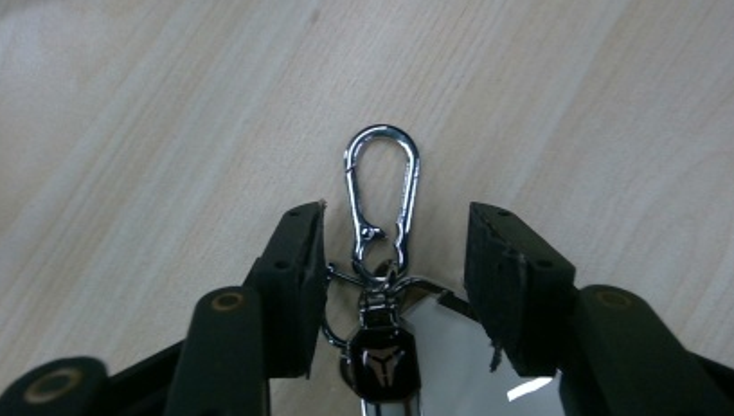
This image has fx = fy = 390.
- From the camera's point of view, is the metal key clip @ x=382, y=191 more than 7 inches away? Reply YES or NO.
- NO
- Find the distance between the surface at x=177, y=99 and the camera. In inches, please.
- roughly 4.8 inches
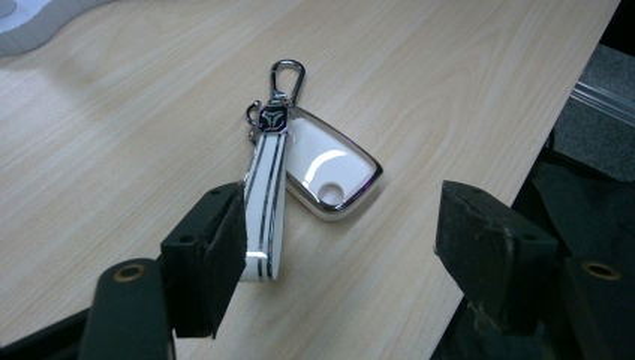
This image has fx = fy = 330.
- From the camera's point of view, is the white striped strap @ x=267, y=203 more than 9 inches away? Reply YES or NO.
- NO
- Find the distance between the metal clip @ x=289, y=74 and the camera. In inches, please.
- roughly 8.2 inches
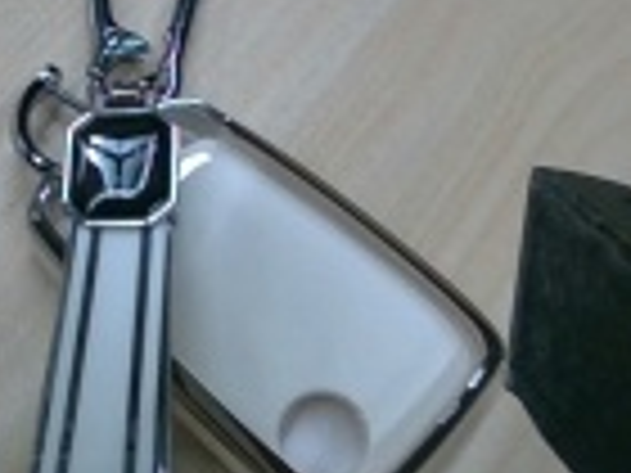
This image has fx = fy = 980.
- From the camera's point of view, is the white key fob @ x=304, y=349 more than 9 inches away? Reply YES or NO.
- NO
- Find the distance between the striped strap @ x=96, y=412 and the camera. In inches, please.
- roughly 4.7 inches
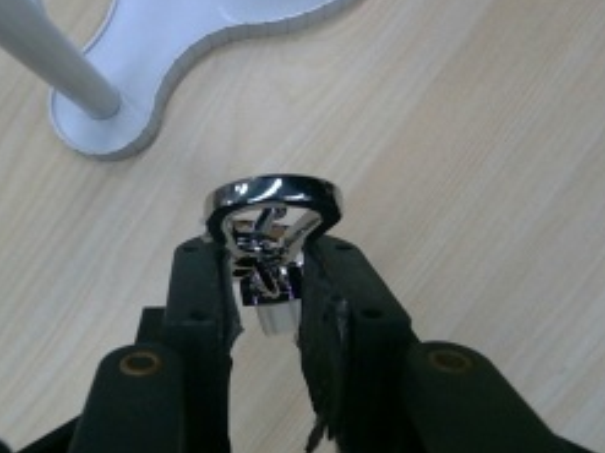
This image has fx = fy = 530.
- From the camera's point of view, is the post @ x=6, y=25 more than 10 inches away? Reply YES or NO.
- NO
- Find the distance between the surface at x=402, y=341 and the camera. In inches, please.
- roughly 3.1 inches
